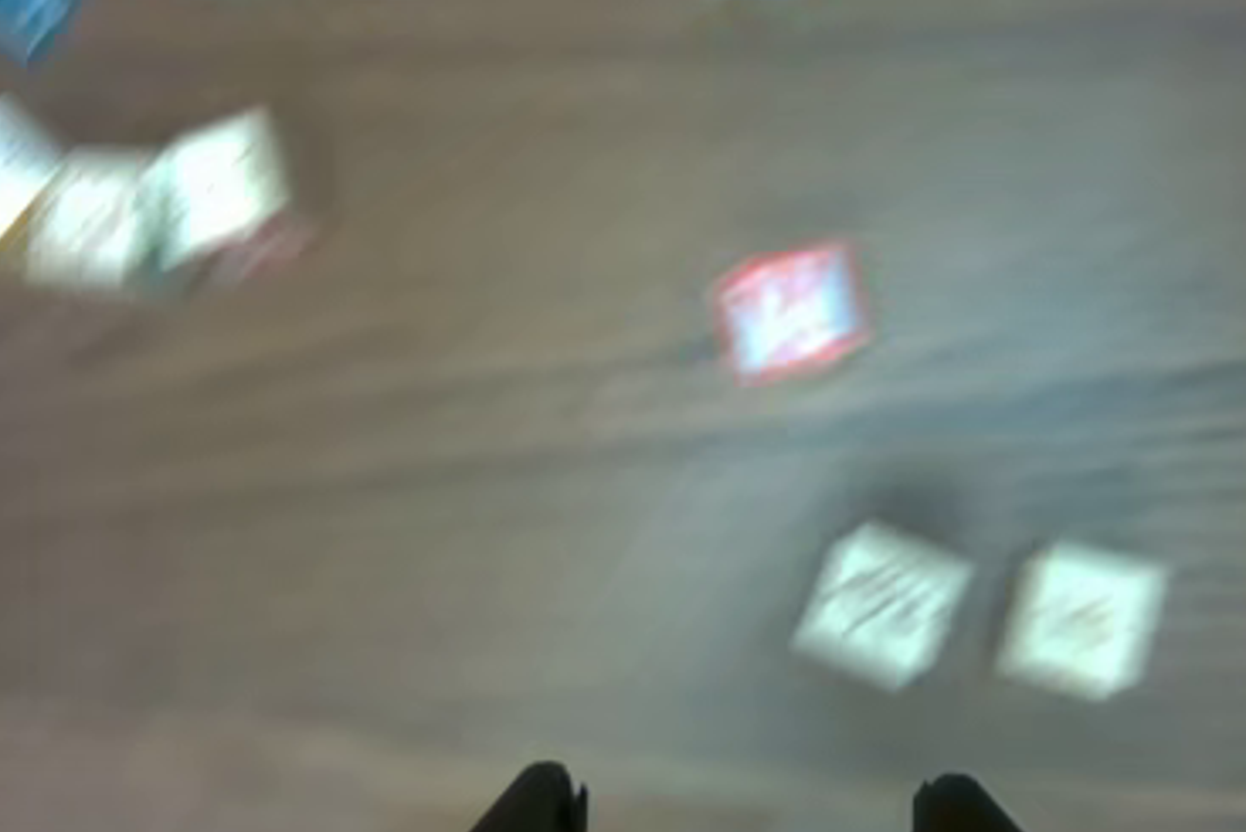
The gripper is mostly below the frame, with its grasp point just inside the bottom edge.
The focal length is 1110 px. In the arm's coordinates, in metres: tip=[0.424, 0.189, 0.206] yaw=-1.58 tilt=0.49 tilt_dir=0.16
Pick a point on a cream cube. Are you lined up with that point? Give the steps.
Cream cube: at (891, 582)
Going straight down, the gripper lands at: (846, 605)
Error right in the image ~ 0.011 m
Error up in the image ~ 0.005 m
Image right, in the arm's axes = (cos(yaw), sin(yaw)) = (cos(-1.58), sin(-1.58)) = (-0.009, -1.000)
Image up, in the arm's axes = (-sin(yaw), cos(yaw)) = (1.000, -0.009)
Move = error right * image right + error up * image up = 0.011 * (-0.009, -1.000) + 0.005 * (1.000, -0.009) = (0.005, -0.011) m
Target = tip + move = (0.424, 0.189) + (0.005, -0.011) = (0.429, 0.178) m
Distance to move = sqrt(0.005**2 + (-0.011)**2) = 0.012 m
Lined up (within 0.02 m)? 0.012 < 0.02, so yes
